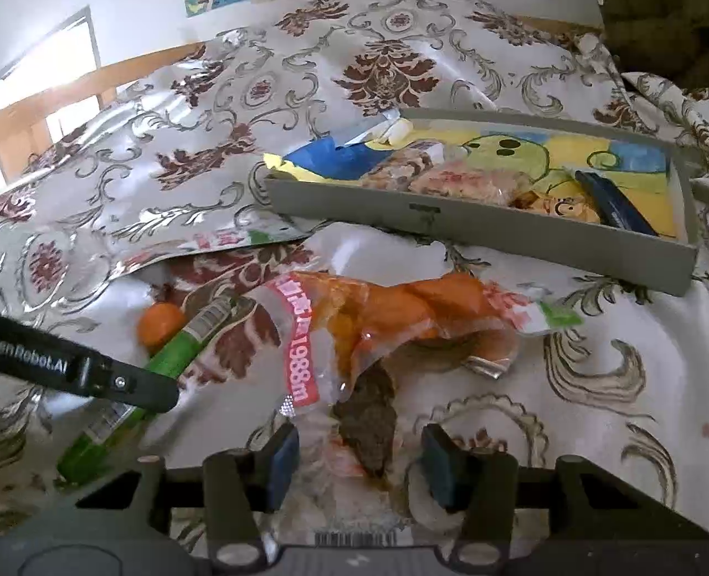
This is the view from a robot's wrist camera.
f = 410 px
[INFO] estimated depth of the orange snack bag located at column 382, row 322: 15.0 cm.
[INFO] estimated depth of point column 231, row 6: 102.4 cm.
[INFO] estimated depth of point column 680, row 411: 13.5 cm.
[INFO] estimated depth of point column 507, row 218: 24.7 cm.
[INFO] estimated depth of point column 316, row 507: 12.2 cm.
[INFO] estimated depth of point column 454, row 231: 27.6 cm.
